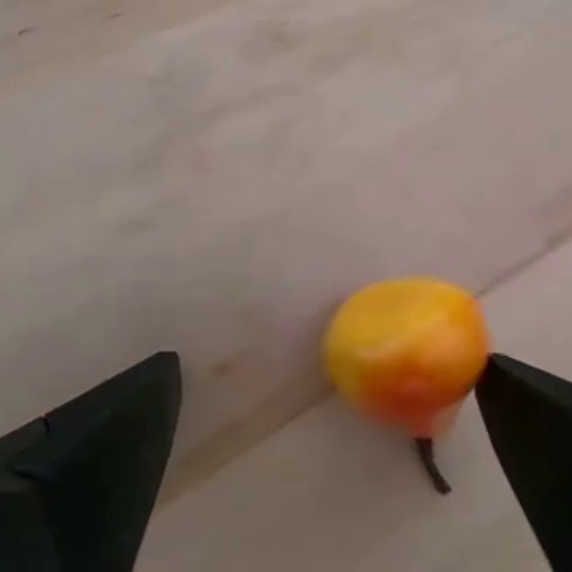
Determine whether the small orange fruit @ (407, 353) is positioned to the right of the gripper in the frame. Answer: Yes.
